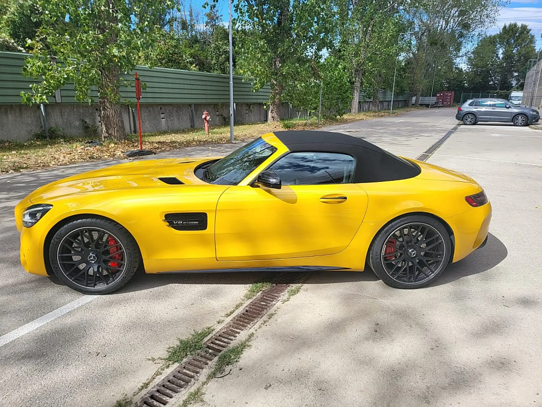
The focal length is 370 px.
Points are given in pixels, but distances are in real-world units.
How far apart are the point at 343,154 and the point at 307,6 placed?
51.7ft

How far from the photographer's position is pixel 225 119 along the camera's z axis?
20781 millimetres

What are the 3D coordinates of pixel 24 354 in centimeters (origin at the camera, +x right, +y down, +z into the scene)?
(-158, 96, 237)

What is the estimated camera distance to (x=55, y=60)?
11922mm

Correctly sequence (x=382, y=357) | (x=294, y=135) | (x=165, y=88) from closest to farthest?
(x=382, y=357) → (x=294, y=135) → (x=165, y=88)

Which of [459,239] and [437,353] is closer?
[437,353]

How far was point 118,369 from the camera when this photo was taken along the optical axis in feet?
7.42

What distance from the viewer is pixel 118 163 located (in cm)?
919

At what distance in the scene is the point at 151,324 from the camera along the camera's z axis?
2.73 m

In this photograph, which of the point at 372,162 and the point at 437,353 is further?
the point at 372,162

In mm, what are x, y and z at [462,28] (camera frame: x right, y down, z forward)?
(24684, -22449, 47562)

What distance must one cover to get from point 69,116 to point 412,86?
47.4 meters

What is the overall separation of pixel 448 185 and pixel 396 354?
1.66 meters

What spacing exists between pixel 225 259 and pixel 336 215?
99 cm

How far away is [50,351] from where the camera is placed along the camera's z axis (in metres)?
2.40

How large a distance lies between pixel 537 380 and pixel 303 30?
705 inches

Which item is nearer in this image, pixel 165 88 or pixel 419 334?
pixel 419 334

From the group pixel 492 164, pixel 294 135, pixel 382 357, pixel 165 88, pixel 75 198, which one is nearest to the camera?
pixel 382 357

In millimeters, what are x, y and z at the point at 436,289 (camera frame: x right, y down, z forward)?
(1483, 770, 3314)

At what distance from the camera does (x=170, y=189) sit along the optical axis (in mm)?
3061

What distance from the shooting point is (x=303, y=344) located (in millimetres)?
2521

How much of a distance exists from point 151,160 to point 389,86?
1816 inches

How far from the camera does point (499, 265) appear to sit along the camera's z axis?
380 centimetres
